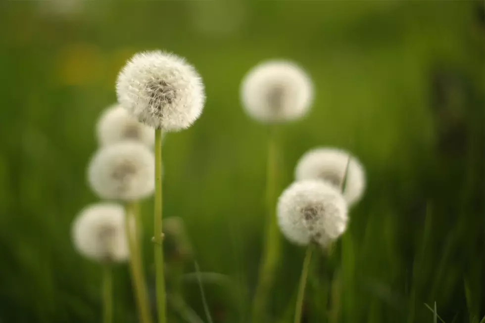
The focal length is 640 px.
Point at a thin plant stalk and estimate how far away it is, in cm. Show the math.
Location: (270, 235)
Edges: (261, 321), (274, 125)
Size in the image = √((274 − 261)² + (321 − 125)²) = 196 px
Real size ≈ 12.3 cm
Depth = focal length × real size / size in the image = 640 × 12.3 / 196 = 40.2 cm
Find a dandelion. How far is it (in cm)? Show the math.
Location: (274, 108)
Edges: (262, 319), (278, 60)
Size in the image = √((278 − 262)² + (319 − 60)²) = 259 px
Real size ≈ 16.5 cm
Depth = focal length × real size / size in the image = 640 × 16.5 / 259 = 40.8 cm
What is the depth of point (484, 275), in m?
0.374
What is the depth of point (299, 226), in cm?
32.1
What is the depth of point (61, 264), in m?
0.457
